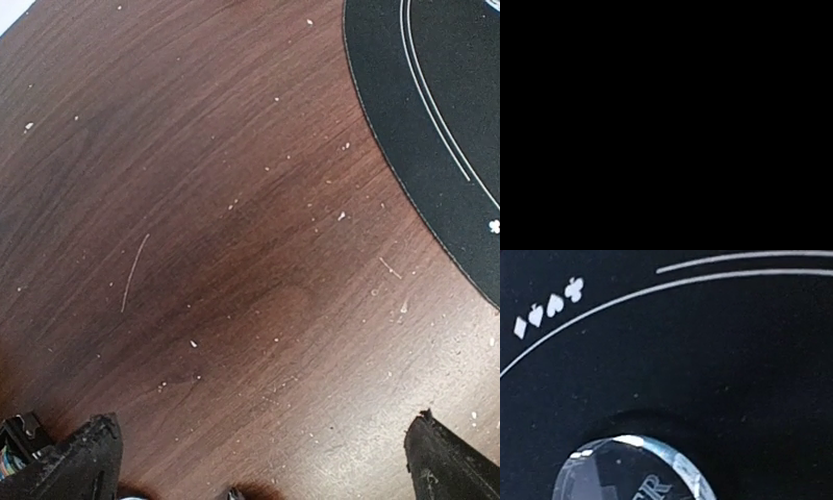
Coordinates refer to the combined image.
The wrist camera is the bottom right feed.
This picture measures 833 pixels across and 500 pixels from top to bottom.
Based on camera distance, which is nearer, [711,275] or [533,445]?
[711,275]

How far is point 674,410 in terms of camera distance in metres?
0.123

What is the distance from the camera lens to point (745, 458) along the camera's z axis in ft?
0.366

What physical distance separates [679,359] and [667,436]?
0.92 inches

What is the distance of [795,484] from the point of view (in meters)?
0.104

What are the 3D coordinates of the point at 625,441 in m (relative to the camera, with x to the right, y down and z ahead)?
(-0.012, 0.020, 0.124)

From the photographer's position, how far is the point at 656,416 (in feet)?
0.415

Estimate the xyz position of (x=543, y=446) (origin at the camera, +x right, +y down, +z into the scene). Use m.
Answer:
(-0.047, 0.028, 0.153)

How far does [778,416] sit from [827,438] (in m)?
0.014

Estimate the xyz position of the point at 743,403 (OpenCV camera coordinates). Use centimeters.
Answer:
(2.1, 0.8, 11.2)

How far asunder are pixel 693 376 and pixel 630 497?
0.041 meters

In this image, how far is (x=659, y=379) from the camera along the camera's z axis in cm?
12.6

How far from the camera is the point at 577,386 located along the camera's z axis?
143 mm

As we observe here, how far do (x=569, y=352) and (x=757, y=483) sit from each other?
0.079 meters

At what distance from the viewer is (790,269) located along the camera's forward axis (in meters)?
0.105

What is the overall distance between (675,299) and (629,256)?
0.078 feet

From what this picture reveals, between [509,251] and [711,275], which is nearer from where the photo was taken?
[711,275]

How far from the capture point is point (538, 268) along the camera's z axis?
0.156m

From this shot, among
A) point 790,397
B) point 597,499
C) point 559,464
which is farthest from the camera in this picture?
point 559,464

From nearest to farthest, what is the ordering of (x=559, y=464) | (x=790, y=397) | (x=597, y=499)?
1. (x=790, y=397)
2. (x=597, y=499)
3. (x=559, y=464)

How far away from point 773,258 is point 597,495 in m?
0.089

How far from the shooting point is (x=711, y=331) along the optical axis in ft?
0.384
